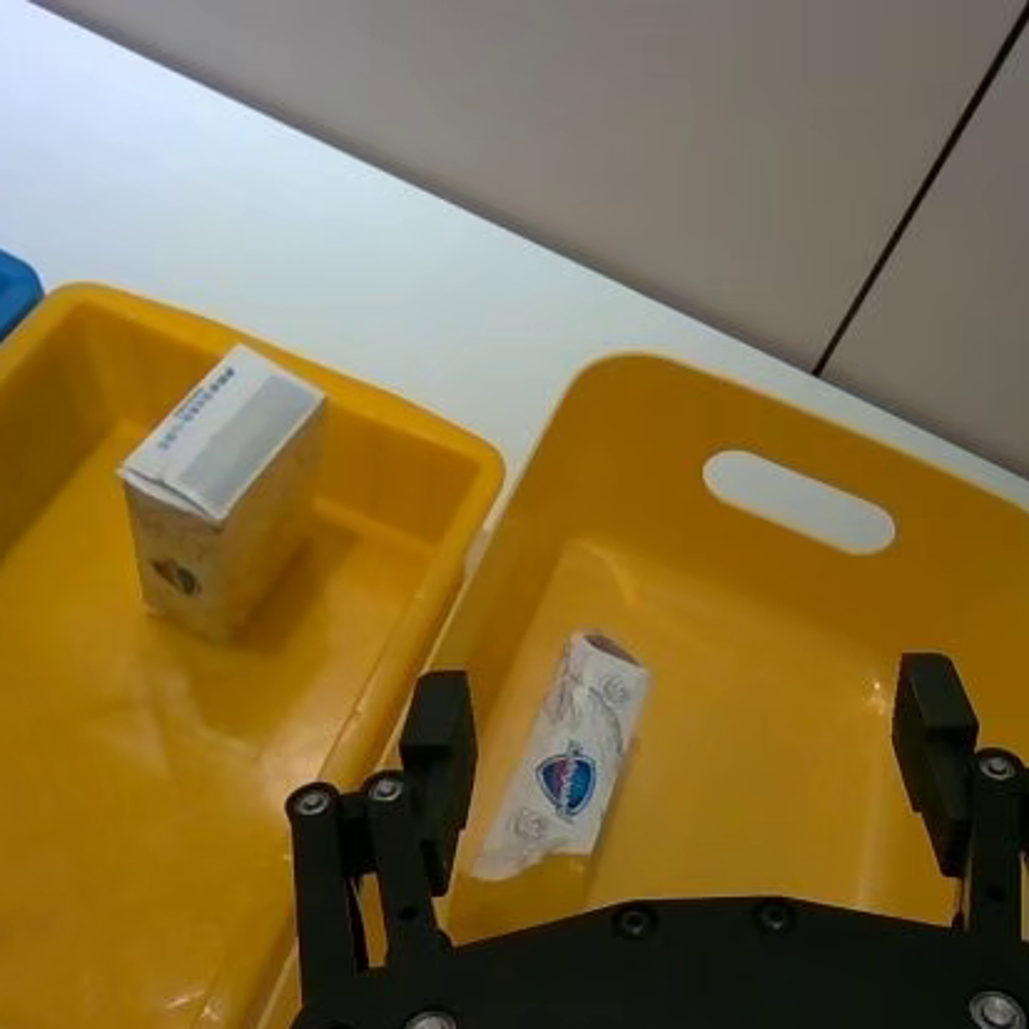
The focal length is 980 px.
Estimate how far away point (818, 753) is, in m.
0.419
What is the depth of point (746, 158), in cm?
43.6
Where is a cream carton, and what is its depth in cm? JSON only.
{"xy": [222, 487], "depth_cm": 29.3}
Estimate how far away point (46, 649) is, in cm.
35.2
